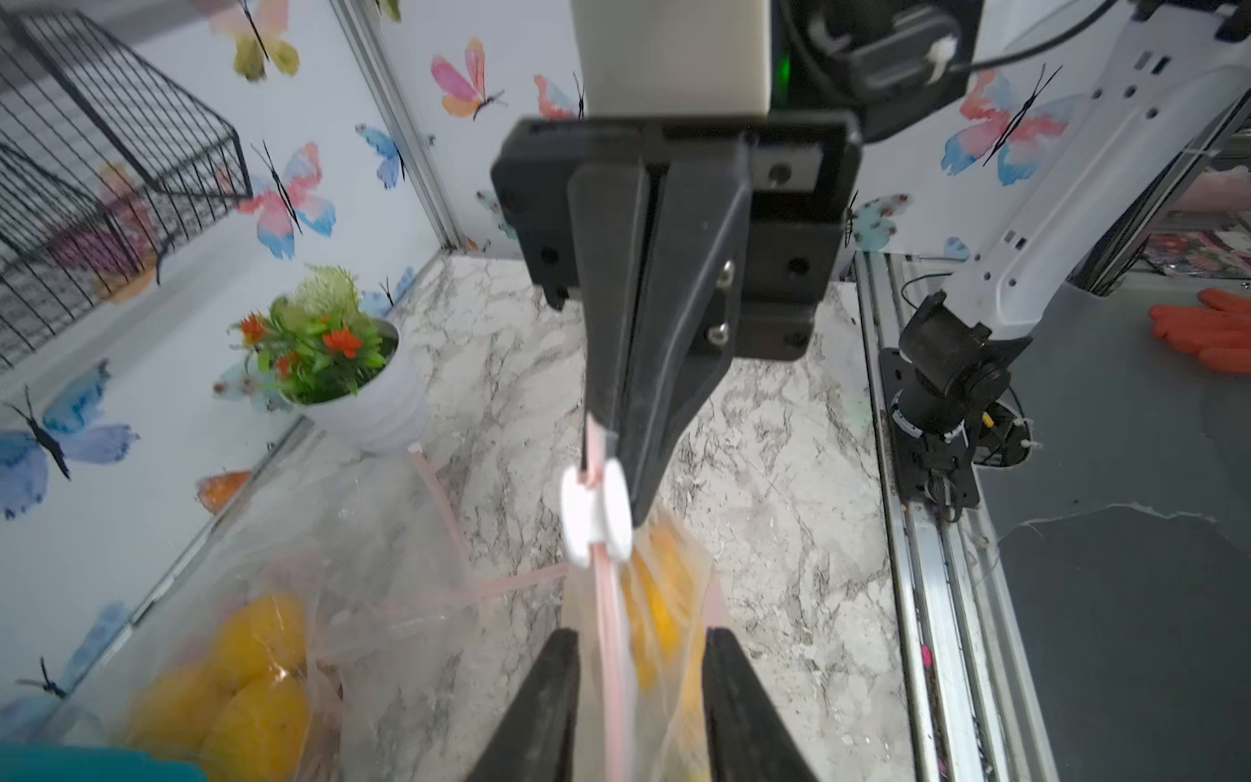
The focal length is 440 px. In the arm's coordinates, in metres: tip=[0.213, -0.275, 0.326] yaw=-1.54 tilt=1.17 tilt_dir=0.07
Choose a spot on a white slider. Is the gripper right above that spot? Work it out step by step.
White slider: at (596, 514)
Where the gripper would land: (671, 751)
Offset right in the picture ~ -0.005 m
Offset up in the picture ~ 0.016 m
Picture right, in the arm's axes = (cos(yaw), sin(yaw)) = (cos(-1.54), sin(-1.54)) = (0.031, -1.000)
Picture up, in the arm's axes = (-sin(yaw), cos(yaw)) = (1.000, 0.031)
Move = offset right * picture right + offset up * picture up = -0.005 * (0.031, -1.000) + 0.016 * (1.000, 0.031) = (0.016, 0.005) m
New position = tip + move = (0.213, -0.275) + (0.016, 0.005) = (0.229, -0.270) m
Length of the move = sqrt(0.016**2 + 0.005**2) = 0.017 m
Lined up (within 0.02 m)? 0.017 < 0.02, so yes
